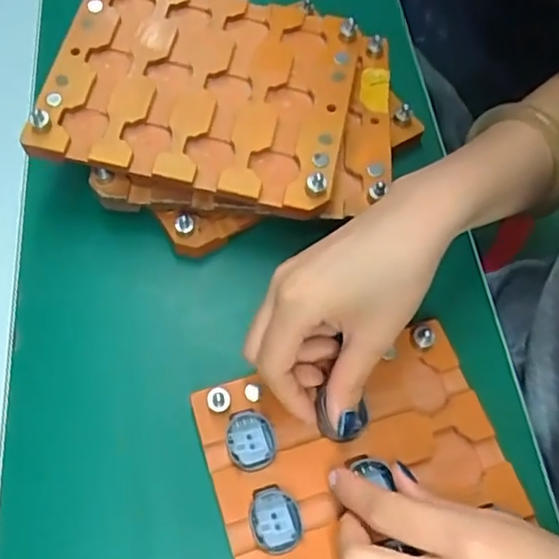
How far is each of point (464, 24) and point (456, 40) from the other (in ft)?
0.051

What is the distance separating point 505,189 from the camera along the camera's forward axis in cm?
32.4

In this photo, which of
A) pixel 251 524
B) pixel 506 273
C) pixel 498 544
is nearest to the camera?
pixel 498 544

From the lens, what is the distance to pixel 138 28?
383 millimetres

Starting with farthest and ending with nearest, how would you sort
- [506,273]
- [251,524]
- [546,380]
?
[506,273]
[546,380]
[251,524]

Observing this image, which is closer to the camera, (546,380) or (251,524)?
(251,524)

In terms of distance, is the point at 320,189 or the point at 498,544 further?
the point at 320,189

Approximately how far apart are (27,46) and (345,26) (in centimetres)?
75.6

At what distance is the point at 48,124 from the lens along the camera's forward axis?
1.116 feet

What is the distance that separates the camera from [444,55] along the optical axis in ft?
2.008

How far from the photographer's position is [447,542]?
24.8cm

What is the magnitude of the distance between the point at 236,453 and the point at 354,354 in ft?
0.265

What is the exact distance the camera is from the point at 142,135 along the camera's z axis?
356 millimetres

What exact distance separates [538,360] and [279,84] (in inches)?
8.74

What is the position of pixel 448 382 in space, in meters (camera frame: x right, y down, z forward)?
(0.091, 0.056, 0.341)

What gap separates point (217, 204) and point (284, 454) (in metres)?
0.150

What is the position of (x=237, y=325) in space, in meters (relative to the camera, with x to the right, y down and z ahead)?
(-0.027, 0.028, 0.361)

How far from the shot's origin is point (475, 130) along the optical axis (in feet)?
1.201

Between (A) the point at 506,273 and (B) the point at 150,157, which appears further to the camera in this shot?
(A) the point at 506,273

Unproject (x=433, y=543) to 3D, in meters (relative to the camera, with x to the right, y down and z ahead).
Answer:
(0.061, 0.105, 0.252)

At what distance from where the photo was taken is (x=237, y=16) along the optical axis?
0.395m

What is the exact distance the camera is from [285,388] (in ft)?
0.982

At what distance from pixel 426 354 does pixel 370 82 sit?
18.7 cm
